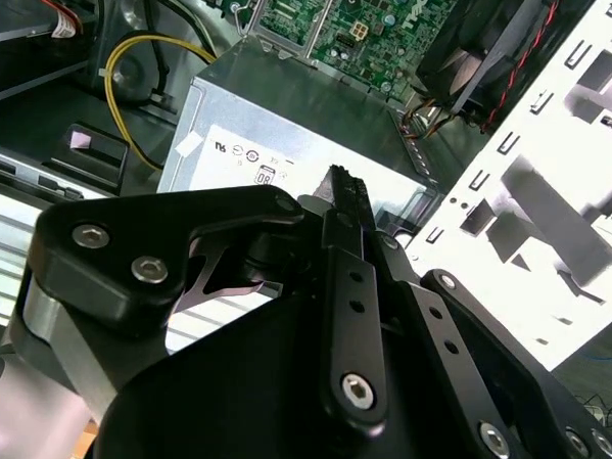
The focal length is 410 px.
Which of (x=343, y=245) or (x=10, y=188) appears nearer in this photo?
(x=343, y=245)

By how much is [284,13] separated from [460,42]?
0.141m

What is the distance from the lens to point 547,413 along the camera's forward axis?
79 mm

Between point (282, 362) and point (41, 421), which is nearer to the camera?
point (282, 362)

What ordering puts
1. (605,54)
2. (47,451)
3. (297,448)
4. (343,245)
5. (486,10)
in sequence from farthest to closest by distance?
(47,451), (605,54), (486,10), (343,245), (297,448)

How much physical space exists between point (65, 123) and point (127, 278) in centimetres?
27.1

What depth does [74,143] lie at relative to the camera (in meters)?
0.216

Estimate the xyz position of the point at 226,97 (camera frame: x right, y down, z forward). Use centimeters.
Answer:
(-3.9, -6.5, 19.7)

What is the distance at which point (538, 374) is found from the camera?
0.089m

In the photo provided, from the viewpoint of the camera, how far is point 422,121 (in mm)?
304

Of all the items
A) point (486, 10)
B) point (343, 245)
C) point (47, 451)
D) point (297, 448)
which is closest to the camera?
point (297, 448)

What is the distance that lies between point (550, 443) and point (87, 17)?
1.213 ft

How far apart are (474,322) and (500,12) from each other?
0.168m

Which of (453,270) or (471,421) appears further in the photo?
(453,270)

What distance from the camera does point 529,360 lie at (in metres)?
0.093

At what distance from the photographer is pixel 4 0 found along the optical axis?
254mm

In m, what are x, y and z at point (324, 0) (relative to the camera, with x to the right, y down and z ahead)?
(0.014, -0.169, 0.292)

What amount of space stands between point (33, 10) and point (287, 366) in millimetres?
307

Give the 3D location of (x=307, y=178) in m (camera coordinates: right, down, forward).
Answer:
(0.001, -0.028, 0.218)

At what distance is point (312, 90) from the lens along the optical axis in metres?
0.272

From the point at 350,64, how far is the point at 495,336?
0.886ft

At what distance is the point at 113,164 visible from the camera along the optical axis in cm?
22.3

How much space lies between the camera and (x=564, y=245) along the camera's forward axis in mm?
303
